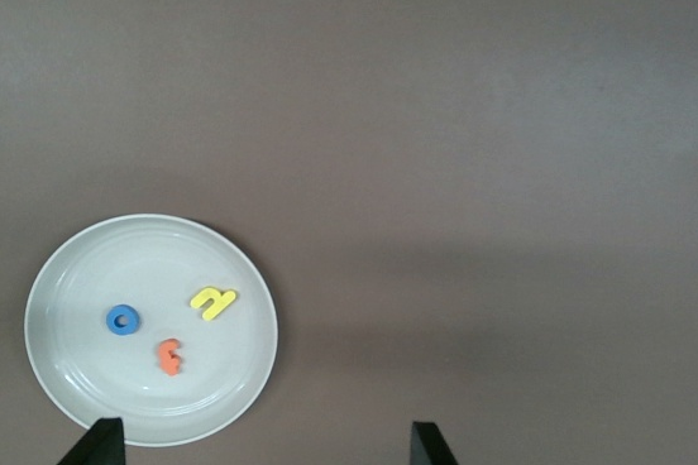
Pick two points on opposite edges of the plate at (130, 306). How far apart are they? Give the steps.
Actual span ≈ 19.8 cm
Opposite edges: (33, 284), (270, 372)
Apparent span = √((270 − 33)² + (372 − 284)²) = 253 px
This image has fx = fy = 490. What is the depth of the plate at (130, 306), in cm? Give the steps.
Distance from the camera = focal length × actual span / apparent span = 490 × 19.8 / 253 = 38.3 cm
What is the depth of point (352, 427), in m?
0.449
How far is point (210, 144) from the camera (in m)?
0.387
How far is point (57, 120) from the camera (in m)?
0.374
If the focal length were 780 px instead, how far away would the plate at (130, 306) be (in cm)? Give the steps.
Distance from the camera = focal length × actual span / apparent span = 780 × 19.8 / 253 = 61.0 cm
